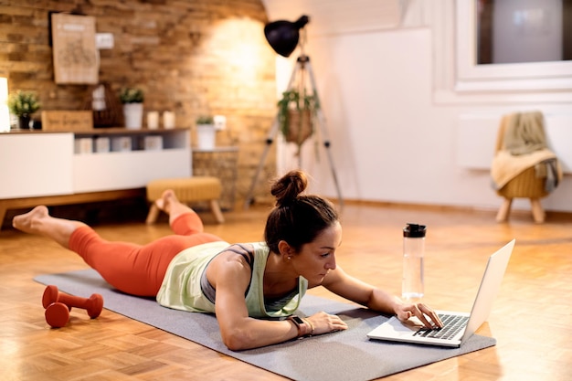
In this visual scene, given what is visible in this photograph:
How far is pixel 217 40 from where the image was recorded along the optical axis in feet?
23.0

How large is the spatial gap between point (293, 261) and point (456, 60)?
13.6 ft

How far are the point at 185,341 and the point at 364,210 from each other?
3.95 m

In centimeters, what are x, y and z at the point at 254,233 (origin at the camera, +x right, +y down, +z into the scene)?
(-20, 28, 535)

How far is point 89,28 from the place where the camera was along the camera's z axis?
237 inches

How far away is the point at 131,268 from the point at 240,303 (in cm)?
92

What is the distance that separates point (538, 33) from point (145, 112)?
3005 mm

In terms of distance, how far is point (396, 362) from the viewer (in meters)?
2.40

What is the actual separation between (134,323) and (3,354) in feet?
1.67

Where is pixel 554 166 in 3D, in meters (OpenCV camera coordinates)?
(1.78, -0.16, 5.52)

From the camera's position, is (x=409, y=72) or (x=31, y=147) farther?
(x=409, y=72)

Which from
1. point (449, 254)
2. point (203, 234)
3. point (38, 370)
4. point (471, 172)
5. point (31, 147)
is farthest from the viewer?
point (471, 172)

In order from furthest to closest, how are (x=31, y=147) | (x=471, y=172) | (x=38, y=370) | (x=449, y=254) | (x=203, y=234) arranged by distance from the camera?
(x=471, y=172) > (x=31, y=147) > (x=449, y=254) > (x=203, y=234) > (x=38, y=370)

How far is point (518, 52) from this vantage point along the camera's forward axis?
609 cm

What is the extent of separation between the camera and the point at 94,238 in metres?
3.49

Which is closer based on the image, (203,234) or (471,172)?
(203,234)

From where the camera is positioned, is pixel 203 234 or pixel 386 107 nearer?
pixel 203 234

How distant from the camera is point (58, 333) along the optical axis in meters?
2.88

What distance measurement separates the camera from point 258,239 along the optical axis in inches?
199

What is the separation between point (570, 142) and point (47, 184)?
139 inches

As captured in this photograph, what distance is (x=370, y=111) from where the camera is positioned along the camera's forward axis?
689 cm

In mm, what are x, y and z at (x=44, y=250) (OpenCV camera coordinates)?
(-1382, 345, 4762)

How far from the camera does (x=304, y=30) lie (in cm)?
673
